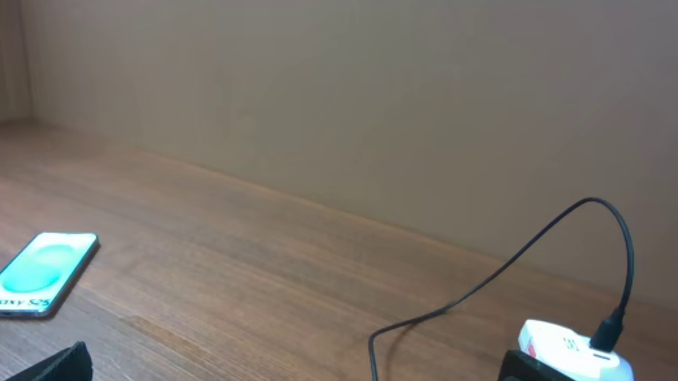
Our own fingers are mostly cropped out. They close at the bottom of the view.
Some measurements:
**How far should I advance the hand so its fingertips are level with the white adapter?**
0.13 meters

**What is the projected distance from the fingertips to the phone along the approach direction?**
0.25 meters

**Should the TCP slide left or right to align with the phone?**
left

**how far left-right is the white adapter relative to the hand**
right by 0.18 meters

